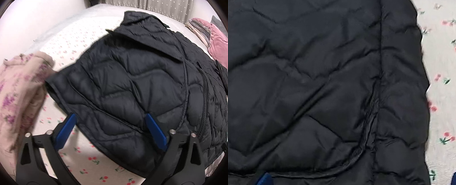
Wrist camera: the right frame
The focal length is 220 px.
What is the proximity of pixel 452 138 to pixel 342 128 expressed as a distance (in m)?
0.08

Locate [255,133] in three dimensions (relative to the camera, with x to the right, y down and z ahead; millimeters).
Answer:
(-54, 25, 126)

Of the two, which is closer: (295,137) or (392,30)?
(295,137)

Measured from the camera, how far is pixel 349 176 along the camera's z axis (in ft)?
0.37

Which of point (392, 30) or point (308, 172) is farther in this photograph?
point (392, 30)

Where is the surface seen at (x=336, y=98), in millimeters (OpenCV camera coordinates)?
(-4, 4, 133)

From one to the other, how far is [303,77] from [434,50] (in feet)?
0.40

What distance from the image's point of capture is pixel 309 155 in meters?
0.12

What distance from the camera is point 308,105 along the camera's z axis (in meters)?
0.13

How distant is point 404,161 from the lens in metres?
0.11

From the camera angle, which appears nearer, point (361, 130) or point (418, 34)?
point (361, 130)

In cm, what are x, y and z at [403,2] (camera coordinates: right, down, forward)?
(6.3, -9.6, 21.0)

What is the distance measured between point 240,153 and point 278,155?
0.03 m

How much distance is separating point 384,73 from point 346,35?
4.2 cm

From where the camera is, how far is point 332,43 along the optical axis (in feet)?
0.51

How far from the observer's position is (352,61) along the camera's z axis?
148 millimetres

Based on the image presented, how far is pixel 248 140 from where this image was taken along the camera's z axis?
12.5cm

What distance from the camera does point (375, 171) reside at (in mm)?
112

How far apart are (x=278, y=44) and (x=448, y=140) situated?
142 millimetres

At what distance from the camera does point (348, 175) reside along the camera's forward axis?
0.11m

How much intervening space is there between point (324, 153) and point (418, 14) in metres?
0.19
